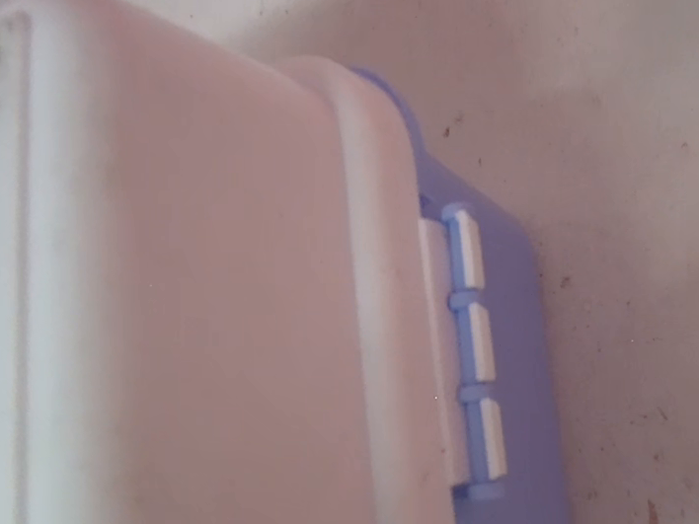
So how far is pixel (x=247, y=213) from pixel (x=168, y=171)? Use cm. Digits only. 1.1
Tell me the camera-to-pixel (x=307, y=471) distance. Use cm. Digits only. 9.1
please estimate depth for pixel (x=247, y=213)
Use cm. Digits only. 9.9
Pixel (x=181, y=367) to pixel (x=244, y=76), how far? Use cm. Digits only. 4.3
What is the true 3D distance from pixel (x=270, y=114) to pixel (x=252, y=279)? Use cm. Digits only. 2.5
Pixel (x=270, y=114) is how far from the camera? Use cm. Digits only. 10.7
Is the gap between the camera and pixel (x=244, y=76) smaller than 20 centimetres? yes
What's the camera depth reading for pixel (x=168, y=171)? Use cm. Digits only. 9.5
